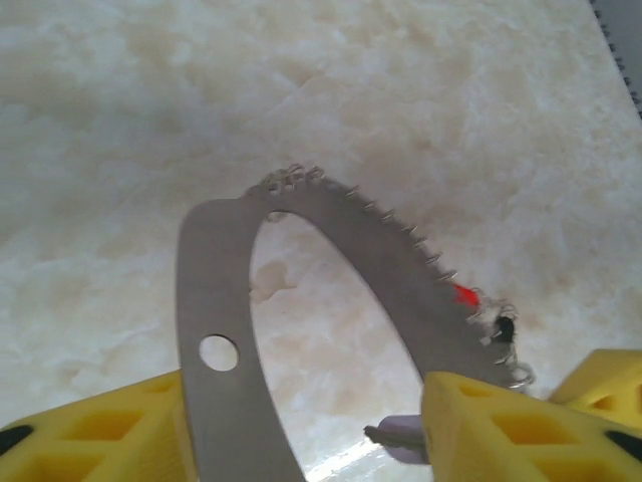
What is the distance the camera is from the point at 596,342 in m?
0.431

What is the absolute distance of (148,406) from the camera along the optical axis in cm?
7.2

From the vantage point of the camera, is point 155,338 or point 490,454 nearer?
point 490,454

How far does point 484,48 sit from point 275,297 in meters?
0.393

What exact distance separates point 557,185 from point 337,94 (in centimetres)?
28.8

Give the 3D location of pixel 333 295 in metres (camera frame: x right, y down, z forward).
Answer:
(0.016, 0.043, 0.334)

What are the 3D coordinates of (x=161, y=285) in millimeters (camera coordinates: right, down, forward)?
(-112, 30, 289)

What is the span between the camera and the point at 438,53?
440mm

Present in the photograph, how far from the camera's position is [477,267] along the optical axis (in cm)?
39.5

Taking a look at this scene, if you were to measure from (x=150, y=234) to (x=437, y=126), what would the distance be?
304 mm

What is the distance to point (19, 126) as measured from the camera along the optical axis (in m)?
0.278

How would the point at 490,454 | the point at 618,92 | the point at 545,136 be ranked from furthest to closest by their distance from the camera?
the point at 618,92
the point at 545,136
the point at 490,454

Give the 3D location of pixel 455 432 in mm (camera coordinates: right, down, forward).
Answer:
(27, 36, 74)

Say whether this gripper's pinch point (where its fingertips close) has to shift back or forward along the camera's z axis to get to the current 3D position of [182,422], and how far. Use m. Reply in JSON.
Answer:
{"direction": "back", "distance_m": 0.018}

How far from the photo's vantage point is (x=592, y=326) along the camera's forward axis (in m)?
0.433

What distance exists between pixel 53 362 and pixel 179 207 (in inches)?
5.28

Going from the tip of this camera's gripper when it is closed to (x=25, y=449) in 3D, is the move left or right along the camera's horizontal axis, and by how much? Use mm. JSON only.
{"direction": "left", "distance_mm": 44}

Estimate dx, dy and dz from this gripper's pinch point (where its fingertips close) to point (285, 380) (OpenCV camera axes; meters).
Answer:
(-0.023, 0.071, 0.212)

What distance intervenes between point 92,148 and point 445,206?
317 mm

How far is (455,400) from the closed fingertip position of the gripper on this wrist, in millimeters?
33

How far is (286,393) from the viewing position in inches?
11.97

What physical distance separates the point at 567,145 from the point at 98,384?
1.818 feet

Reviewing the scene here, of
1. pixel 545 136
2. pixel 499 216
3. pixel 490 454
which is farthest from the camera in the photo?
pixel 545 136

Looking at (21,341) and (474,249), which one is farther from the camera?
(474,249)

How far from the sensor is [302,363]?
31.3cm

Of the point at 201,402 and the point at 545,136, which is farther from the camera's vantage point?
the point at 545,136

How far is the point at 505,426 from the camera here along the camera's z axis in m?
0.071
